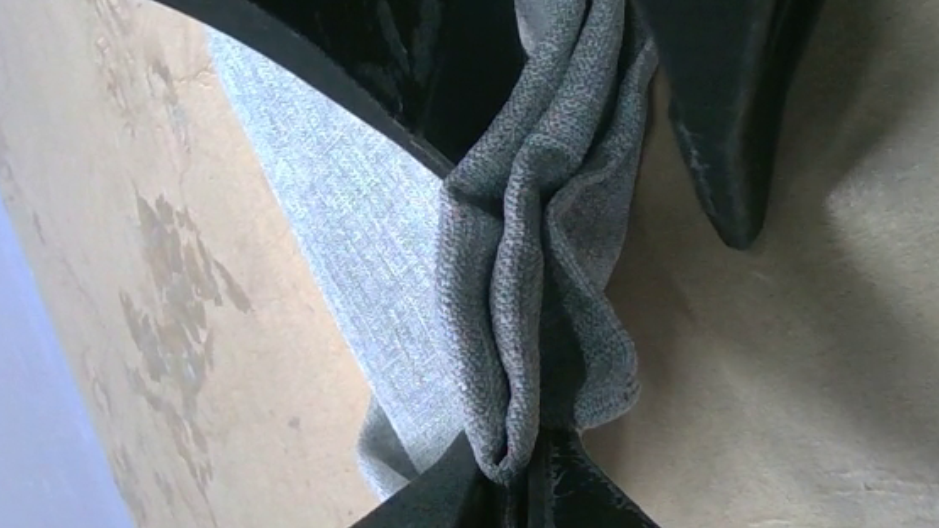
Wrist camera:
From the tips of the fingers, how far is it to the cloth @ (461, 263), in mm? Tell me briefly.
The distance separating the cloth @ (461, 263) from the fingertips is 44 millimetres.
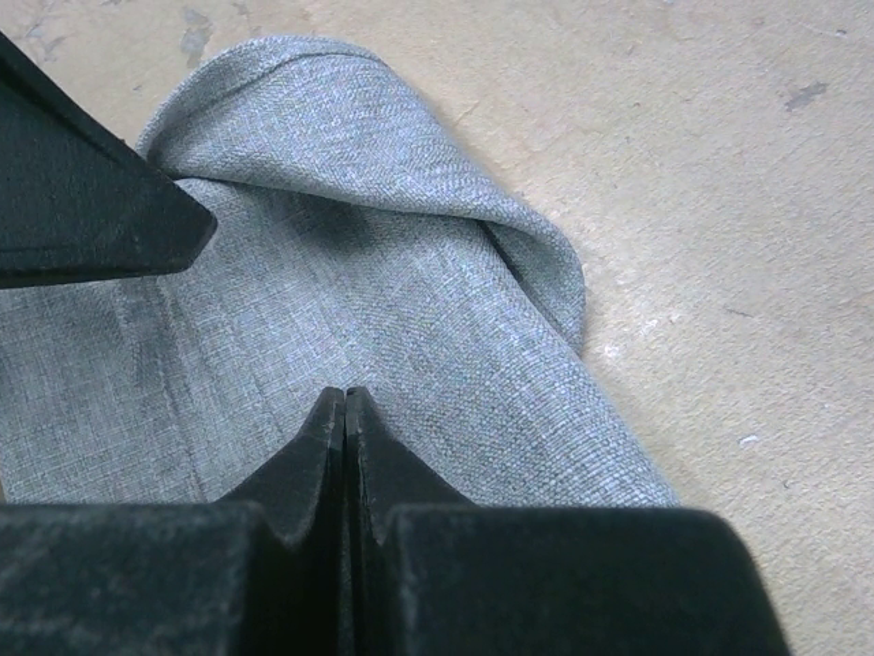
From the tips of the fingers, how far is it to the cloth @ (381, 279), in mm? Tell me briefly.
The distance separating the cloth @ (381, 279) from the fingertips is 32 millimetres.
